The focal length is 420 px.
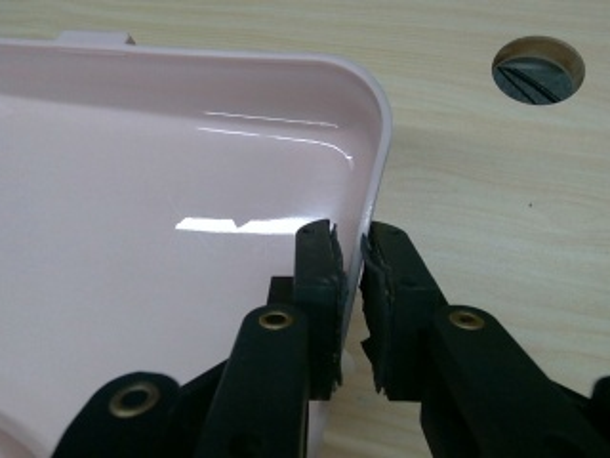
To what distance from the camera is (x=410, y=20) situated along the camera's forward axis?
268 mm

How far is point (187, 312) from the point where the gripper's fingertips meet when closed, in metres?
0.085

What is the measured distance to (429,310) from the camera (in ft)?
0.245

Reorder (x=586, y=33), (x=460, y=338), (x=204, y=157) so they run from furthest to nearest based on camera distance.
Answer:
(x=586, y=33)
(x=204, y=157)
(x=460, y=338)

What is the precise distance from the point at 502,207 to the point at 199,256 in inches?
6.08

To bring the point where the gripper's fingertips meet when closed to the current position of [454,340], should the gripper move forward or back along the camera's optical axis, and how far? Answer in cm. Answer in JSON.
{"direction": "back", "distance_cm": 4.7}

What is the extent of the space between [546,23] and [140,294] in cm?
27.4

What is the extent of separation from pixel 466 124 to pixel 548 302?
0.345 feet

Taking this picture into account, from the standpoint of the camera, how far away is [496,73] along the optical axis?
0.246 metres

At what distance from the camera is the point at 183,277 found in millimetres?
173

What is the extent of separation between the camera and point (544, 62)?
0.807 ft

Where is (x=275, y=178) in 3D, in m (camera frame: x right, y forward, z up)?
(-0.012, 0.175, 0.021)

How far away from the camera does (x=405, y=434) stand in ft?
0.617

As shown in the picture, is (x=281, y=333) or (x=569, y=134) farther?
(x=569, y=134)

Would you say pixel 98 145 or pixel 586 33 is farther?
pixel 586 33

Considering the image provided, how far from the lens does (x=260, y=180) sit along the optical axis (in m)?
0.176

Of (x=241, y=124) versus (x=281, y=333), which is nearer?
(x=281, y=333)

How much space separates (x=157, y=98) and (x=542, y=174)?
0.645 ft

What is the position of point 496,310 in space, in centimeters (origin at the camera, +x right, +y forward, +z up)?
(9.3, 19.8, -3.9)

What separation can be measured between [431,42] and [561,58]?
0.076m

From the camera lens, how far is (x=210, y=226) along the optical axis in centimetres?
17.7

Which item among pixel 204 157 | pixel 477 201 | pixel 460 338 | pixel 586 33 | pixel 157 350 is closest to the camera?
pixel 460 338

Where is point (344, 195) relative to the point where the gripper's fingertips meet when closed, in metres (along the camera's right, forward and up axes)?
(0.005, 0.055, 0.020)

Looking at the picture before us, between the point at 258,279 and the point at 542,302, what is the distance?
136mm

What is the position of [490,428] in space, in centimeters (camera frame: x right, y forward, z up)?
(2.2, 4.9, -2.4)

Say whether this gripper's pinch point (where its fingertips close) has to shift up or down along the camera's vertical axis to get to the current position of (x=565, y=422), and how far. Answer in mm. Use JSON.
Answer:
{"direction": "down", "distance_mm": 17}

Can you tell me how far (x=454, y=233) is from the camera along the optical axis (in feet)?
0.704
